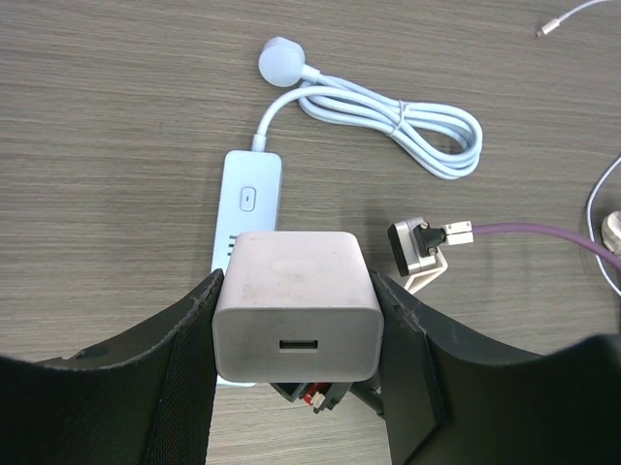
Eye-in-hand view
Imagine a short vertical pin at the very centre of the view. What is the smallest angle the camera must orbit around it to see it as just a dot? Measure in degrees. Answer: roughly 14 deg
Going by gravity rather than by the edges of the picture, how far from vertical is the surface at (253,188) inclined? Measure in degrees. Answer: roughly 86 deg
